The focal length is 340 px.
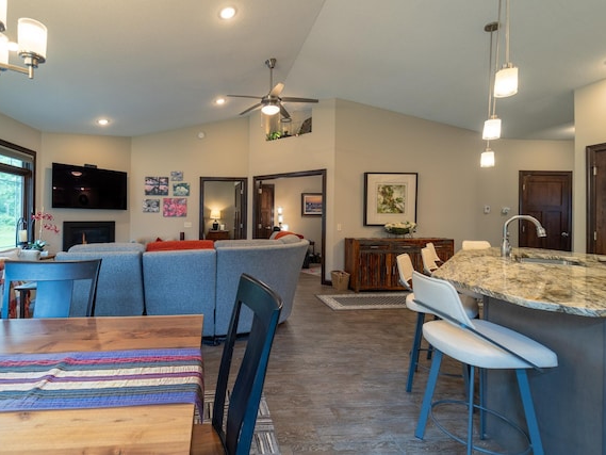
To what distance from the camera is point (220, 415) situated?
1.17 m

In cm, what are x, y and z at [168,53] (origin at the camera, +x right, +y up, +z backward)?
(-153, 198, -387)

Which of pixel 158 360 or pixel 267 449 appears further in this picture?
pixel 267 449

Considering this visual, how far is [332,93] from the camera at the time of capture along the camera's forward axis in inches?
225

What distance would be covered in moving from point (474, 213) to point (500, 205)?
53 centimetres

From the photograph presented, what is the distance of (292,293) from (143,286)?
4.65 feet

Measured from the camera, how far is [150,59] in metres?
3.92

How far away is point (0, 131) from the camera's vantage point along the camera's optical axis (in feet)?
15.8

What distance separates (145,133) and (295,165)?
3.15m

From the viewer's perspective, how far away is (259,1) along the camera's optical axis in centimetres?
327

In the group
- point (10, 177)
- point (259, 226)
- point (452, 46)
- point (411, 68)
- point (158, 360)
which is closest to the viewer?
point (158, 360)

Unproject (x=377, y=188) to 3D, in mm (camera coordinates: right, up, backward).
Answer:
(1323, 699, -6006)

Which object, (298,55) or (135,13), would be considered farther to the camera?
(298,55)

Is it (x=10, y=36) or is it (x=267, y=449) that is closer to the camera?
(x=267, y=449)

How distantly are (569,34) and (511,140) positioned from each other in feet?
11.3

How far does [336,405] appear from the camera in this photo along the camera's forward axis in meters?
2.14

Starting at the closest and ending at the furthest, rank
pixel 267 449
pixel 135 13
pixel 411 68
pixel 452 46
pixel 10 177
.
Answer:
pixel 267 449 < pixel 135 13 < pixel 452 46 < pixel 411 68 < pixel 10 177

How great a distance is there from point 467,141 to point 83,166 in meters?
7.06

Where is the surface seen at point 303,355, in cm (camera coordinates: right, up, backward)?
(0, -110, -290)

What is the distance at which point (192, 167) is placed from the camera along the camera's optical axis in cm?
700

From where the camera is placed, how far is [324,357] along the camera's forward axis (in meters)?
2.86

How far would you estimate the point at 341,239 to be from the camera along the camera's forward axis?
19.5 feet

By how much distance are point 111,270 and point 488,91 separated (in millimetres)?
5016
